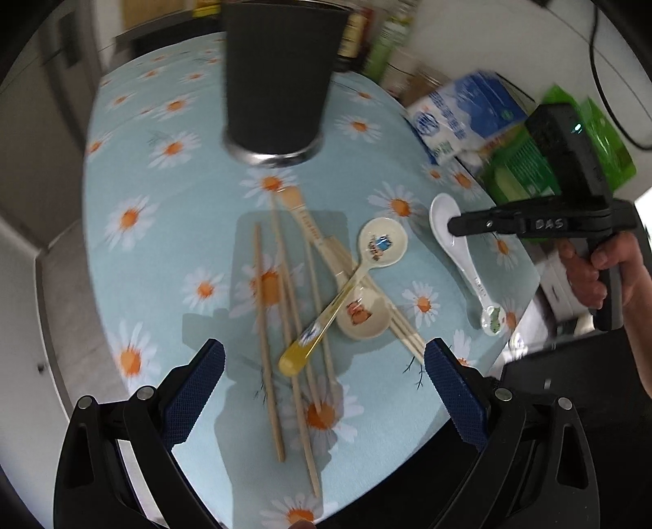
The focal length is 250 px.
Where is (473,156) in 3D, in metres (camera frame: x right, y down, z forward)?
(0.212, -0.168, 0.293)

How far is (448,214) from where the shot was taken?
203 millimetres

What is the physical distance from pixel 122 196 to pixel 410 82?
0.426m

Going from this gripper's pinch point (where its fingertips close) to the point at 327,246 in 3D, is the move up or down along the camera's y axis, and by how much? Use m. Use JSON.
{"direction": "up", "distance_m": 0.055}

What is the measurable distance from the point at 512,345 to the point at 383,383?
1423 mm

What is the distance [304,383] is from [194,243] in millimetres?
144

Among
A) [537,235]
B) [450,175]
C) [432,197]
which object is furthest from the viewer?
[450,175]

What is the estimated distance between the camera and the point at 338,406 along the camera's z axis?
0.560ft

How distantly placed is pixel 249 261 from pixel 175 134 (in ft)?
0.667

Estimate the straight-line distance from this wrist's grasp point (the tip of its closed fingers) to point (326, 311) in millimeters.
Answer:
54

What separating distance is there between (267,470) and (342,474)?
5.8cm

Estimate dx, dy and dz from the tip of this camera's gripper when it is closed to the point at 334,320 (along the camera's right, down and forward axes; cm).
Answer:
(0.6, 0.3, 6.4)

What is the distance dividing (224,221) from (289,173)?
0.081 m

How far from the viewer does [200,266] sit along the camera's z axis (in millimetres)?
187

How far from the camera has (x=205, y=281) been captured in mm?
184

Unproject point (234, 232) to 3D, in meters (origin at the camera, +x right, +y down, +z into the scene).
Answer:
(-0.080, -0.034, 0.203)

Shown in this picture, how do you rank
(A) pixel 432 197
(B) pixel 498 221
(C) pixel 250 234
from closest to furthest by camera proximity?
(B) pixel 498 221, (C) pixel 250 234, (A) pixel 432 197

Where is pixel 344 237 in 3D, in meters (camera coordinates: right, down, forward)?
(0.015, -0.031, 0.223)

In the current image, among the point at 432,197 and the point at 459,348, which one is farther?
the point at 432,197

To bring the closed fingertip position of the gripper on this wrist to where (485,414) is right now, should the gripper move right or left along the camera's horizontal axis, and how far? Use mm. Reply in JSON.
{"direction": "right", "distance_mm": 50}

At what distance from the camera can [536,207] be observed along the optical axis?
0.133 m

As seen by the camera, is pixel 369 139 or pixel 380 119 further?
pixel 380 119

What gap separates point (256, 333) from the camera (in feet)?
0.587

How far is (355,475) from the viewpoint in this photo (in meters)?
0.151

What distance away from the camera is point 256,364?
0.170 metres

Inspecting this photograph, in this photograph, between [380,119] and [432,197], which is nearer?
[432,197]

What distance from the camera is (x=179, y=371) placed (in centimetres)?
7.8
